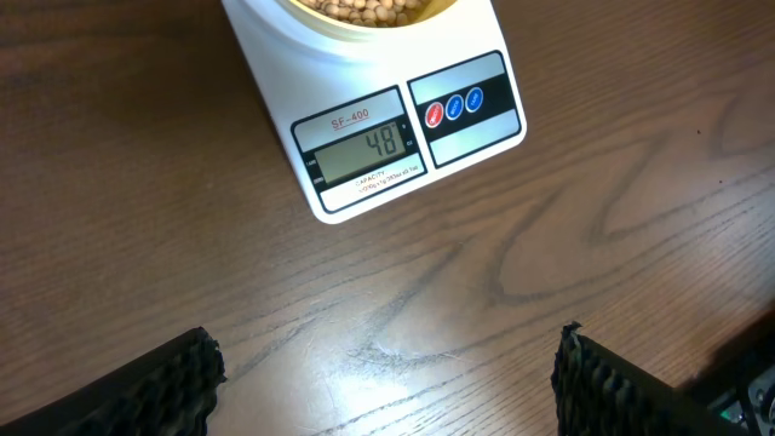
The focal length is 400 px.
how far is the hand from the scale at (394, 103) at the finger tips
Options: 16.8 centimetres | 8.2 centimetres | 69.8 centimetres | 34.2 centimetres
16.8 centimetres
